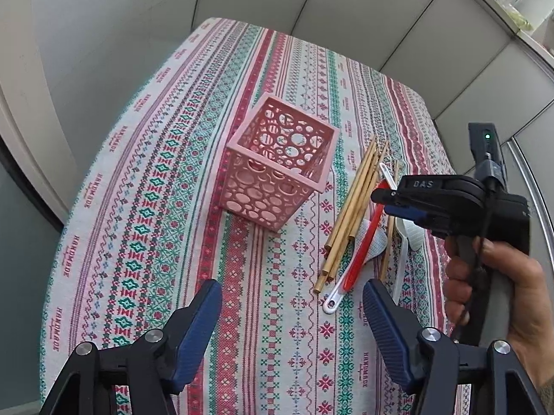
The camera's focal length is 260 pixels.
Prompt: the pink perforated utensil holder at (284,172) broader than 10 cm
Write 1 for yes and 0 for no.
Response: 0

